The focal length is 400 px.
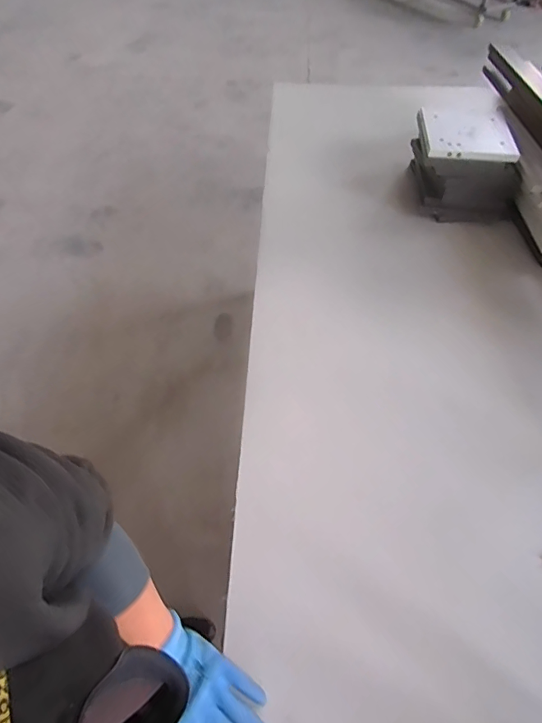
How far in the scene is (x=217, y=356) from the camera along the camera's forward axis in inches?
68.00

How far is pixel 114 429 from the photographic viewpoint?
64.25 inches

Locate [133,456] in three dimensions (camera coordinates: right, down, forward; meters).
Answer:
(-0.537, 0.371, 1.568)

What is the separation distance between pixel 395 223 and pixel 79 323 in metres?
1.52

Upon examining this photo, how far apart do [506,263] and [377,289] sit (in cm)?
34.4

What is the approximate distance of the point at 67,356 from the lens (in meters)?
1.82

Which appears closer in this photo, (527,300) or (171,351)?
(527,300)

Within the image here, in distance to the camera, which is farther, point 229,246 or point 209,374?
point 229,246

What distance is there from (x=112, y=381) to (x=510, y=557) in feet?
5.13

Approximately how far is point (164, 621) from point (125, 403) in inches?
51.68

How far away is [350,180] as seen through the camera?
1116 mm

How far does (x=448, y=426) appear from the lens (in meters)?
0.81

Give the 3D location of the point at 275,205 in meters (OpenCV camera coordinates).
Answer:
(0.011, -0.389, 1.004)

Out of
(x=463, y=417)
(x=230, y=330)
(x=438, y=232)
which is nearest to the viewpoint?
(x=463, y=417)

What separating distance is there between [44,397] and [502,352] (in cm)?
169.8

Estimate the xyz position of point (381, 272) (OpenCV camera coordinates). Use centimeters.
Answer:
(26.4, -21.3, 96.2)

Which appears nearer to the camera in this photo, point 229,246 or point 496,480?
point 496,480

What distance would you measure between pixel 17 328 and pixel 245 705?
73.06 inches

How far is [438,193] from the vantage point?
1.04 meters

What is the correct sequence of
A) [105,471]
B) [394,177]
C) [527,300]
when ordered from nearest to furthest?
[527,300]
[394,177]
[105,471]

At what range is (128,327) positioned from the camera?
1.89 metres

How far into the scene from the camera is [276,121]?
1321mm

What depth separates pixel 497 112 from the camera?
3.581 ft
